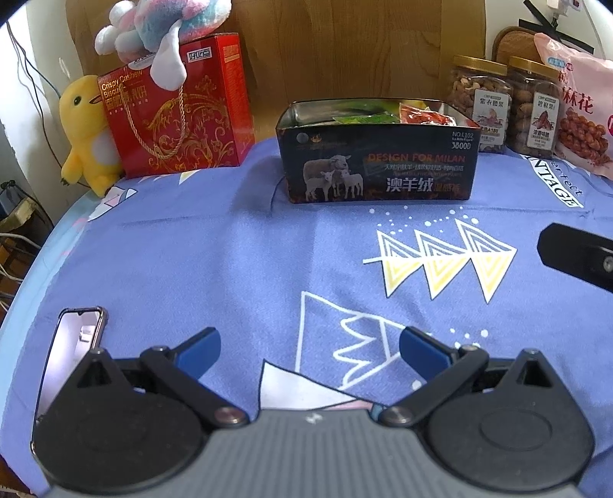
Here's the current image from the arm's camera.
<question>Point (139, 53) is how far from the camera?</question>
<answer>9.7 in</answer>
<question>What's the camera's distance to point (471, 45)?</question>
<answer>12.2 in</answer>
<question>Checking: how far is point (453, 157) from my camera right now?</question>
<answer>9.3 in</answer>
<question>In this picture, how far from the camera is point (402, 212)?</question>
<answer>10.1 in</answer>
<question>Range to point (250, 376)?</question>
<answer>6.6 in</answer>
